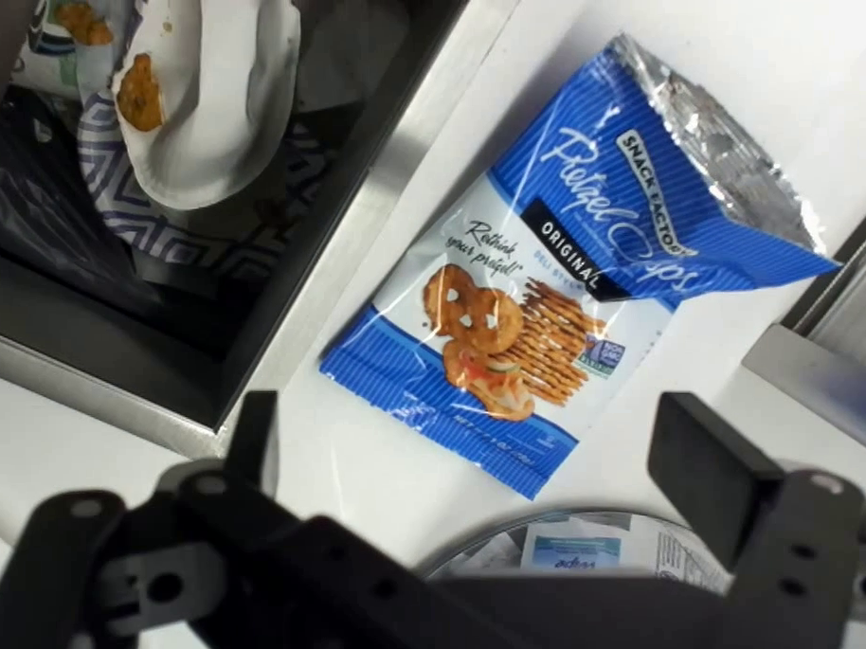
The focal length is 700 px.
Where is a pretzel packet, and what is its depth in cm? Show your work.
Location: (634, 211)
Edges: (435, 440), (744, 131)
Apparent span = sqrt((744 - 435)**2 + (440 - 131)**2) = 437 px
Real span ~ 17.0 cm
Depth = focal length * real span / apparent span = 700 * 17.0 / 437 = 27.2 cm
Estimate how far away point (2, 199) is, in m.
0.444
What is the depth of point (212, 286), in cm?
50.1
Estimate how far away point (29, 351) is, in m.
0.296
